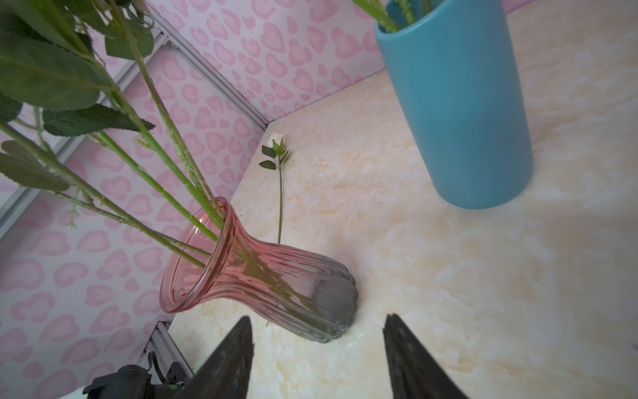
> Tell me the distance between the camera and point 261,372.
Roughly 35.6cm.
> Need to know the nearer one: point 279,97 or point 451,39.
Point 451,39.
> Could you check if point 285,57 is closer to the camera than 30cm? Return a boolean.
False
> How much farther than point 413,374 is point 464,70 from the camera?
Roughly 8.3cm.
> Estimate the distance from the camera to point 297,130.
Roughly 67.2cm.
